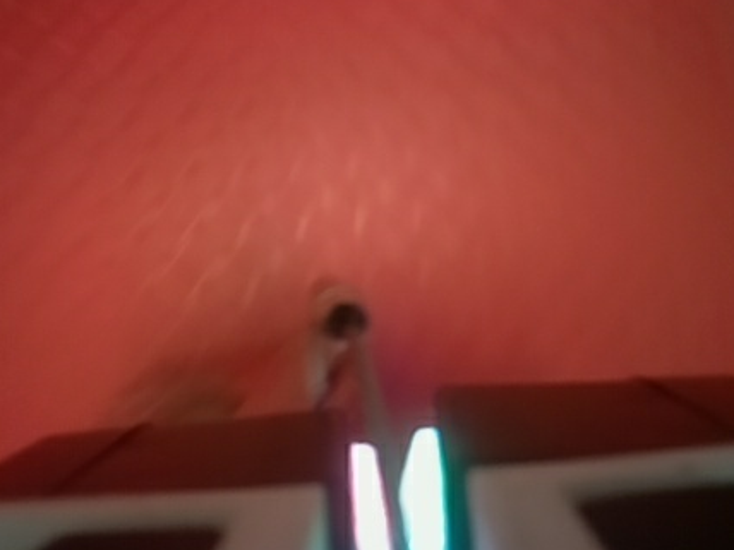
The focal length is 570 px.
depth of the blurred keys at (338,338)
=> 12.8 centimetres.
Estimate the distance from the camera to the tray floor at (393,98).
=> 12.7 centimetres.
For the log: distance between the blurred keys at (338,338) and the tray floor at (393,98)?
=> 5.6 centimetres.
